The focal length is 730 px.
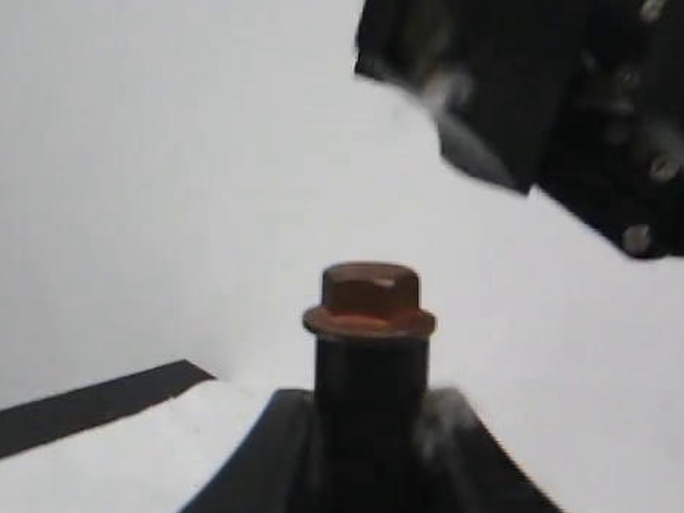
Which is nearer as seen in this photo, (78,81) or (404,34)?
(404,34)

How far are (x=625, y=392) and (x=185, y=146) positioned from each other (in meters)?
0.510

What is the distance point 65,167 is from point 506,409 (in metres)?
0.600

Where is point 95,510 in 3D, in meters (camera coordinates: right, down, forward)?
(-0.212, 0.219, 0.640)

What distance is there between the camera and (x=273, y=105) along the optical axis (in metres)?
0.730

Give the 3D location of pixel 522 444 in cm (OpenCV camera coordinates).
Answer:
(16.6, 17.3, 67.5)

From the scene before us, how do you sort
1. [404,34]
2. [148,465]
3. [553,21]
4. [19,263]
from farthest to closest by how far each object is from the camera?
[19,263], [148,465], [553,21], [404,34]

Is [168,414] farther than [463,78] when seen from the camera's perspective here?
Yes

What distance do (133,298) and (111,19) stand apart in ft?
1.069

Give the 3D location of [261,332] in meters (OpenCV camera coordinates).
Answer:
(-0.088, 0.084, 0.804)

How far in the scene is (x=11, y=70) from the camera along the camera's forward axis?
2.989 ft

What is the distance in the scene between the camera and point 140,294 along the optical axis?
2.916ft

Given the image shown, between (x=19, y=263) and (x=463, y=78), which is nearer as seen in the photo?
(x=463, y=78)

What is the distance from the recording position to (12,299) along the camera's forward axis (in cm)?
102.0

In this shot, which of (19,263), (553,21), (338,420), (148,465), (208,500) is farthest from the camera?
(19,263)

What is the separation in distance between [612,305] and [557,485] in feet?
0.587

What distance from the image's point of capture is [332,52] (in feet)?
2.249

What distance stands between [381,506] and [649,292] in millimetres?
547

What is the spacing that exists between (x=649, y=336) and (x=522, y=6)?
0.514m

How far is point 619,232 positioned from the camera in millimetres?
180

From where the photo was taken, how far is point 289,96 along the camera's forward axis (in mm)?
718

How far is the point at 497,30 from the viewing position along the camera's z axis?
0.146 metres

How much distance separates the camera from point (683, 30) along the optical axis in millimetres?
107
